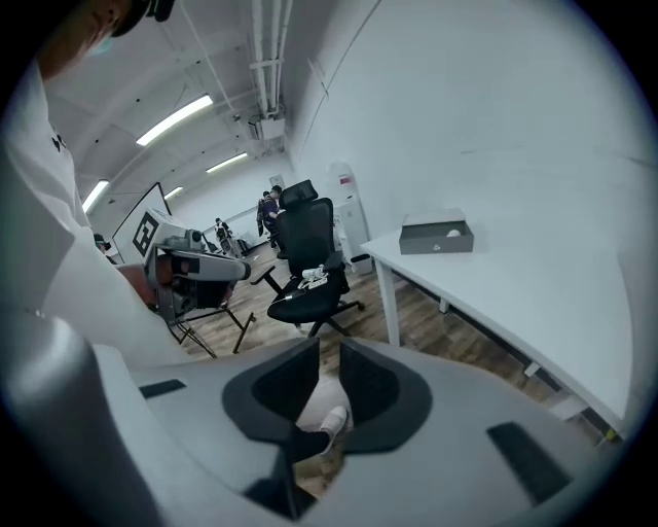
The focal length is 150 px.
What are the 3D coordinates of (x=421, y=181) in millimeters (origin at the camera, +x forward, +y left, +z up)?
(835, -577, 507)

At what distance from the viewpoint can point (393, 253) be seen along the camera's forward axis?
1.737 ft

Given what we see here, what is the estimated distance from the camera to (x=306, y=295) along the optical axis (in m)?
1.004

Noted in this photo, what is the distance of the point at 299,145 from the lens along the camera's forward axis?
2704 mm

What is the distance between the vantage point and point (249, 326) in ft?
5.076

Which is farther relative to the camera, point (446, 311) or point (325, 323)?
point (325, 323)

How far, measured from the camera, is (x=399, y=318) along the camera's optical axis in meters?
1.102

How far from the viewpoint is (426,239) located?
436 millimetres

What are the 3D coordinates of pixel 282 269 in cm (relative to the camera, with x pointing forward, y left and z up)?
(274.4, 85.9, -13.1)

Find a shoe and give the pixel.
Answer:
(331, 420)

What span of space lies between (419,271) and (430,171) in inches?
28.89

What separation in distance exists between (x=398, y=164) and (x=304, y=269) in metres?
1.058

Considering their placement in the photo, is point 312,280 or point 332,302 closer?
point 332,302

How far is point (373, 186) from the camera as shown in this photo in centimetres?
131.5

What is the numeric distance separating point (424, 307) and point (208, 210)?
18.249 feet

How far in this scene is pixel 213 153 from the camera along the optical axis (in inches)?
115.49

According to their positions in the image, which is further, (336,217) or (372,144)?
(336,217)

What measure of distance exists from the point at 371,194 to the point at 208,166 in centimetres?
436.1
